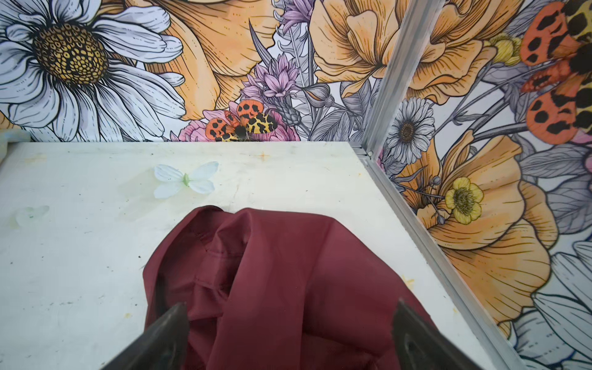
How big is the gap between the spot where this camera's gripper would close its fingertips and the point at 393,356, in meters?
0.119

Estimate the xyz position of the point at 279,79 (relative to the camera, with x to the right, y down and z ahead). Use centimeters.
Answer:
(-2.1, -21.2, 40.2)

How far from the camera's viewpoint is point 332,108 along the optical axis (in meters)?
0.460

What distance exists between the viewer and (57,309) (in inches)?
7.89

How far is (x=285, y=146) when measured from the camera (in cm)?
44.3

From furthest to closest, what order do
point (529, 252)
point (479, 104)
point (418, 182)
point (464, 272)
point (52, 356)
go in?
point (418, 182) → point (464, 272) → point (479, 104) → point (529, 252) → point (52, 356)

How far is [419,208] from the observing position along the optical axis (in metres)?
0.398

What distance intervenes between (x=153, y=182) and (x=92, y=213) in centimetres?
8.2

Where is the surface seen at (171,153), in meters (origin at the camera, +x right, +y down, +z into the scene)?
(-0.222, -0.074, 0.388)

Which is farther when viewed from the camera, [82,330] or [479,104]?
[479,104]

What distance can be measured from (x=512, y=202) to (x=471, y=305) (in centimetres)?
13.4

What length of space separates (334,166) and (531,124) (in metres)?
0.255

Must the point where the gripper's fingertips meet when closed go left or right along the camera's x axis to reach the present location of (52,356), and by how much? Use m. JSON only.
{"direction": "left", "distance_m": 0.202}

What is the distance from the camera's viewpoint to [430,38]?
14.08 inches

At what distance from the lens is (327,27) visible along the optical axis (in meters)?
0.361

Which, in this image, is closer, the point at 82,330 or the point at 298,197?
the point at 82,330

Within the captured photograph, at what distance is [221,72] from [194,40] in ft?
0.189

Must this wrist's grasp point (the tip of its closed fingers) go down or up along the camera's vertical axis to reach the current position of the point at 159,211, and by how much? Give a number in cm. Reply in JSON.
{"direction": "up", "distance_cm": 3.0}

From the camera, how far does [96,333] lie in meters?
0.190

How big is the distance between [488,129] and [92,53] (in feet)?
1.966

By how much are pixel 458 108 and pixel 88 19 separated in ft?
1.866

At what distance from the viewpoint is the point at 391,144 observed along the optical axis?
1.533ft

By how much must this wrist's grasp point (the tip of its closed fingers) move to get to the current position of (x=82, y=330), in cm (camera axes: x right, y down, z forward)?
(-19.1, 6.5, 9.6)

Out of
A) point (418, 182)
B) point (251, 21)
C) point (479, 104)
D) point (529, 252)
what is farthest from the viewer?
point (418, 182)

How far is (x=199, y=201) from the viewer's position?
313 mm

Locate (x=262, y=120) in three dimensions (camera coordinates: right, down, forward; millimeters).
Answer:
(-61, -154, 452)

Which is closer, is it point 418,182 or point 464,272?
point 464,272
